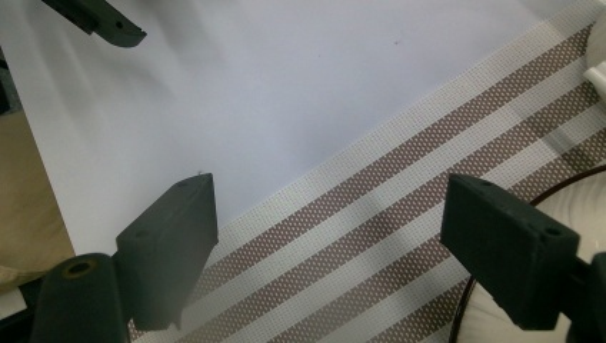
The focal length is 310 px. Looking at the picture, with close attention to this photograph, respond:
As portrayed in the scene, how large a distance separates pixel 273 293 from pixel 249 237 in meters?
0.03

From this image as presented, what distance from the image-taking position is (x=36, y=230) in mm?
241

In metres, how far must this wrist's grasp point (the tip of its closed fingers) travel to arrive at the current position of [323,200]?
0.05

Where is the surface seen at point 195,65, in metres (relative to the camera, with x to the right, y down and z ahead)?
(-0.065, -0.065, 0.188)

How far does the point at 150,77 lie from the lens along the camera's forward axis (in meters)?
0.19

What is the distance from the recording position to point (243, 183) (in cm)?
16.7

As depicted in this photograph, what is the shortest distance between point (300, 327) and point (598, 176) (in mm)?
136

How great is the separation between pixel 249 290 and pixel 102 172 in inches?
4.42

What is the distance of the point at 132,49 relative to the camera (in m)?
0.20

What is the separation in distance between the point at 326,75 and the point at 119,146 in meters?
0.13

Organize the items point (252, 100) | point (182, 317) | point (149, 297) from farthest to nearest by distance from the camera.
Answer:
point (252, 100) > point (182, 317) > point (149, 297)

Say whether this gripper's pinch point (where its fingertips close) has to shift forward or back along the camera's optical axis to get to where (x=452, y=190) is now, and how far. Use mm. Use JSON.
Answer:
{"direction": "back", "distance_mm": 23}

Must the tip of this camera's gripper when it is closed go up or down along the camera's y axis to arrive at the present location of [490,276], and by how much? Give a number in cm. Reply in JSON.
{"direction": "down", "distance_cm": 1.9}

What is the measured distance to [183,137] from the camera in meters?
0.18

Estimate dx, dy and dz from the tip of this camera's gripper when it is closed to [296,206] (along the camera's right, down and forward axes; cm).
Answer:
(-1.2, 1.2, 4.7)

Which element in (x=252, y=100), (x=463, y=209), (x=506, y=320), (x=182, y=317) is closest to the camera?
(x=463, y=209)

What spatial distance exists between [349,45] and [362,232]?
0.10 meters

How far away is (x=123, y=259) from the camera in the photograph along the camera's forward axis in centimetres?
6.2

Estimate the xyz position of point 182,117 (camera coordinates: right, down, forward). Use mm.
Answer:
(-70, -31, 182)

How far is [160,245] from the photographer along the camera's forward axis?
2.52 inches

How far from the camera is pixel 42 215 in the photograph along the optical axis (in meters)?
0.24

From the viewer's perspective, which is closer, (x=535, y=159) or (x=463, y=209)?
(x=463, y=209)

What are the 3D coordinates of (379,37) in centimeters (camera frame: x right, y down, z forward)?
(4.3, -7.5, 17.4)

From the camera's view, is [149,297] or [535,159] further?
[535,159]

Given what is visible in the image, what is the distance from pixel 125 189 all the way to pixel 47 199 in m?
0.12

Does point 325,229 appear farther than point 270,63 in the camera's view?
No

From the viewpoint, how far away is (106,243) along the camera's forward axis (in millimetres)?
171
